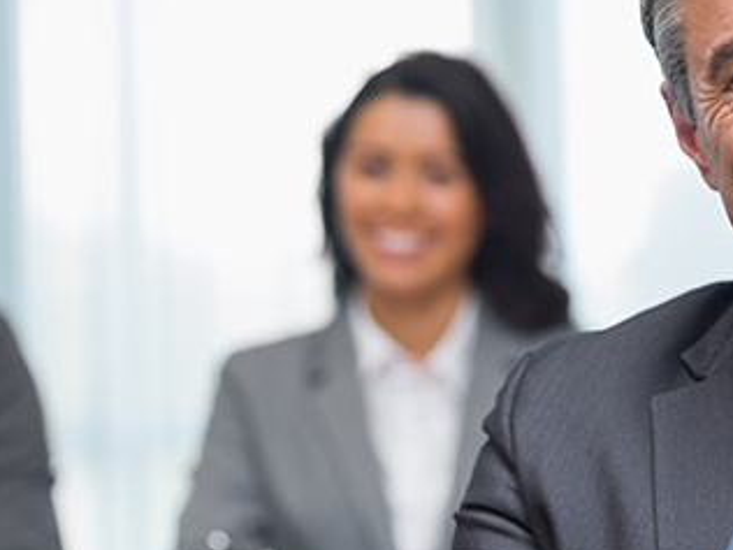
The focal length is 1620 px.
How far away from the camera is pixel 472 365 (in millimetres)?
2636

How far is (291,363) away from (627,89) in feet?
6.02

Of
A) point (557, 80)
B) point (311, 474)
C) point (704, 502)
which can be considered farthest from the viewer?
point (557, 80)

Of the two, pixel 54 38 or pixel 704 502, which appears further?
pixel 54 38

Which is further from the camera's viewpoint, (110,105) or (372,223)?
(110,105)

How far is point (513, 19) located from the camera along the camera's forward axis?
4.25 m

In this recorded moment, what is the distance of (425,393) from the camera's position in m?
2.68

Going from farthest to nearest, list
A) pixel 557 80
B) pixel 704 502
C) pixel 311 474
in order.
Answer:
pixel 557 80, pixel 311 474, pixel 704 502

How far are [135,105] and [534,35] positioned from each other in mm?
1064

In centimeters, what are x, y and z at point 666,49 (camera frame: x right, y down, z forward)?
(24, -18, 133)

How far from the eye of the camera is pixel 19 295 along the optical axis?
4303 mm

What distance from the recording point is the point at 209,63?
4.31m

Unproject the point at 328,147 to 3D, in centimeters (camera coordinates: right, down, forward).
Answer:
(-7, -22, 285)

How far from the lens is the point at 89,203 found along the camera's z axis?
4.34m

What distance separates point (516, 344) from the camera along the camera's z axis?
8.75 feet

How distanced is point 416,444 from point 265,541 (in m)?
0.29

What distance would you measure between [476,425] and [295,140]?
1856 mm

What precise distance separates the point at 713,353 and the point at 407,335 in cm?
136

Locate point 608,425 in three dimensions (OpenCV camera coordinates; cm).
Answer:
(21, 13, 136)

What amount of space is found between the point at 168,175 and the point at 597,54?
1.17 metres

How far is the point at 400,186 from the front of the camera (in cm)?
271

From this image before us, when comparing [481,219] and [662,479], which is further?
[481,219]

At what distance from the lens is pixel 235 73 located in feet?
14.1
